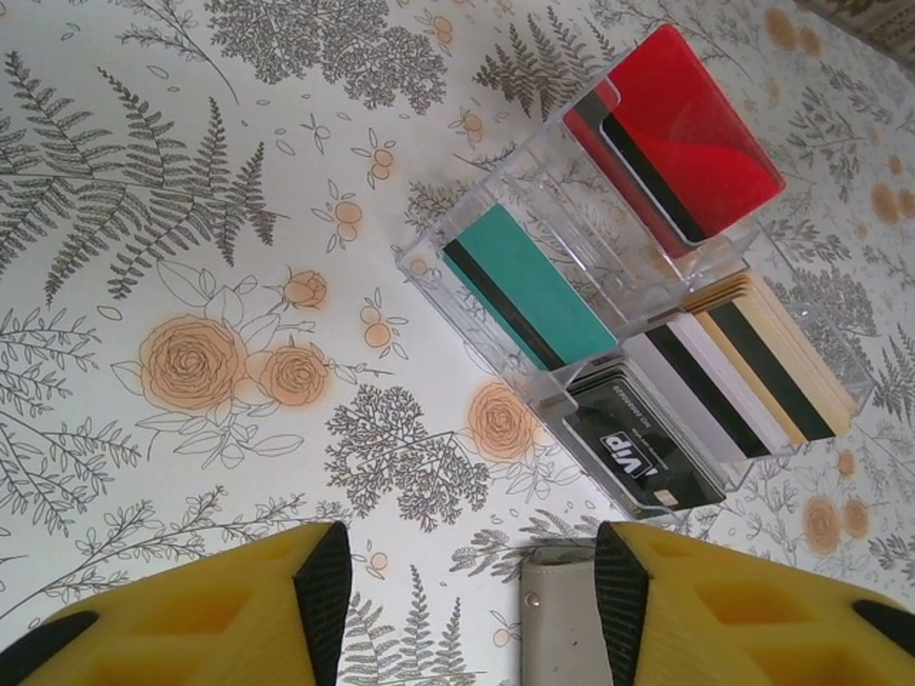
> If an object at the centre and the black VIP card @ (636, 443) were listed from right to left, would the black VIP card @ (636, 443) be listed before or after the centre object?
before
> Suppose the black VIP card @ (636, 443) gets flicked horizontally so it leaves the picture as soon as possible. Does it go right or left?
right
